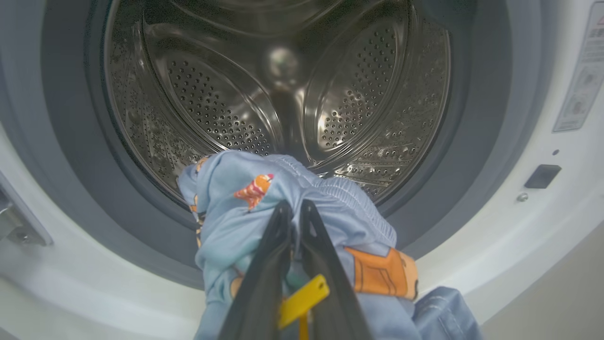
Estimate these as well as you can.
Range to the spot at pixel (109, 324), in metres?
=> 0.166 m
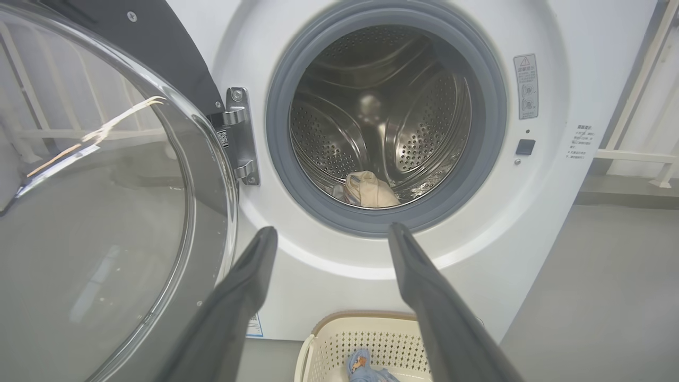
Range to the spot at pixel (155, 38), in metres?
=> 0.198 m
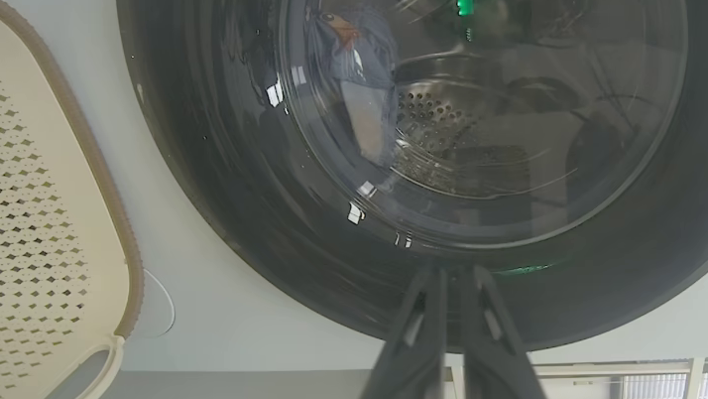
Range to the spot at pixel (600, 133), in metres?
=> 0.332 m
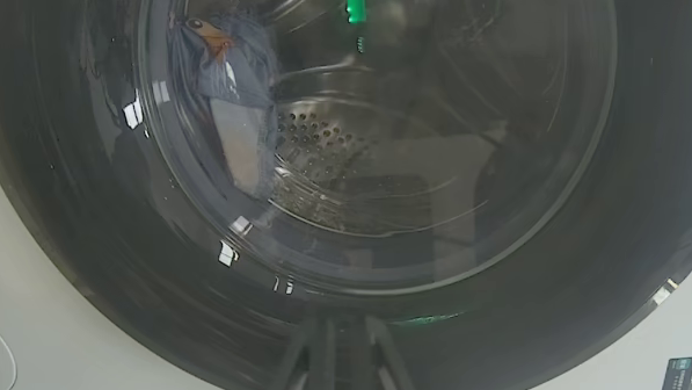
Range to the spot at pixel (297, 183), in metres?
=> 0.418 m
